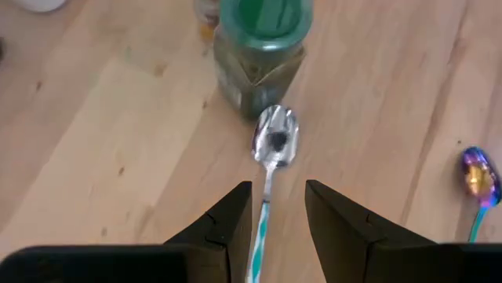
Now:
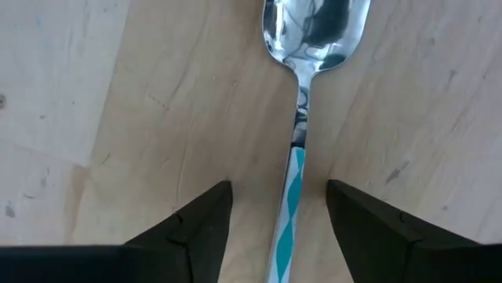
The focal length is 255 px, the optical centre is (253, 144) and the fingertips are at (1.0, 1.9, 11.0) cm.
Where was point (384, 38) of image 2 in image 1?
[306, 156]
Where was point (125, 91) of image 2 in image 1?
[182, 171]
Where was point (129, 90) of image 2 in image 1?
[184, 171]
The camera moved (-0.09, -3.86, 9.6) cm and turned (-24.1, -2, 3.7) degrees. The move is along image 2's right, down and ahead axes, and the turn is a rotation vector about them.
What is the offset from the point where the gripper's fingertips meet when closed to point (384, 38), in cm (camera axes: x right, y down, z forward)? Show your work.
In image 1: (306, 156)
Lens distortion: small
Corrected for the turn = (306, 156) rotated by (24.1, 2, -3.7) degrees = (317, 39)
Disparity in x = 317 - 384 = -67 px
Pixels from centre = 317 - 253 = 64 px
Depth = (focal length * move right - pixels from centre * move ahead) / disparity = (255 * (-0.09) - 64 * 9.6) / (-67) = (-22.95 - 614.4) / (-67) = -637.35 / (-67) = 9.5 cm
Right of the camera = (x - centre x) * depth / focal length = (384 - 253) * 9.5 / 255 = 4.9 cm
Down from the camera = (y - centre y) * depth / focal length = (38 - 144) * 9.5 / 255 = -3.9 cm
Offset = (right, down, depth) - fingertips = (4.9, -3.9, 9.5) - (1.0, 1.9, 11.0) = (3.9, -5.8, -1.5) cm
Between the fingers? no
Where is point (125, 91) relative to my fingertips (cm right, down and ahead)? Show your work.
In image 1: (182, 171)
Lens distortion: small
Corrected for the turn = (182, 171) rotated by (24.1, 2, -3.7) degrees = (187, 66)
Disparity in x = 187 - 125 = 62 px
Pixels from centre = 187 - 253 = -66 px
Depth = (focal length * move right - pixels from centre * move ahead) / disparity = (255 * (-0.09) - (-66) * 9.6) / 62 = (-22.95 - (-633.6)) / 62 = 610.65 / 62 = 9.8 cm
Right of the camera = (x - centre x) * depth / focal length = (125 - 253) * 9.8 / 255 = -4.9 cm
Down from the camera = (y - centre y) * depth / focal length = (91 - 144) * 9.8 / 255 = -2.0 cm
Offset = (right, down, depth) - fingertips = (-4.9, -2.0, 9.8) - (1.0, 1.9, 11.0) = (-5.9, -3.9, -1.2) cm
Between the fingers? no
